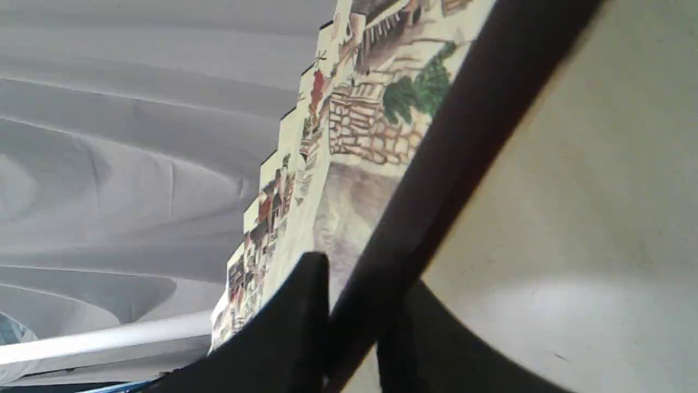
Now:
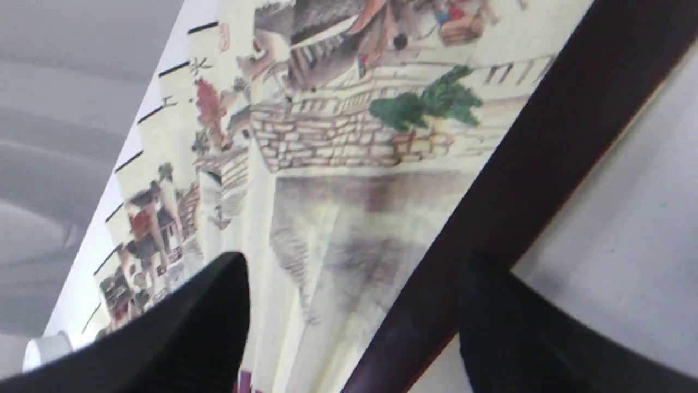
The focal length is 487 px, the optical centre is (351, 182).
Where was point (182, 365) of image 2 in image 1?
on the gripper
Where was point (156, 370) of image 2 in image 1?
on the gripper
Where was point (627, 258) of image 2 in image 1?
out of view
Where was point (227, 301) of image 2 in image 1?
on the gripper
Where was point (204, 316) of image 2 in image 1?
on the gripper
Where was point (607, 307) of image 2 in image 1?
out of view
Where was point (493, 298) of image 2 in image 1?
on the gripper
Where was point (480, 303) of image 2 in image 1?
on the gripper
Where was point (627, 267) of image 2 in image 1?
out of view
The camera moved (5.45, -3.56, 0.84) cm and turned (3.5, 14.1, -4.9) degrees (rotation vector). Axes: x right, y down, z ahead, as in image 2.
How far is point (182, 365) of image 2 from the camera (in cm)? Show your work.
Same point in image 1: it moves with the camera, so can't triangulate
Depth ≈ 7.8 cm
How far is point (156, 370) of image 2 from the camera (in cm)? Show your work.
Same point in image 1: it moves with the camera, so can't triangulate
Depth ≈ 6.8 cm
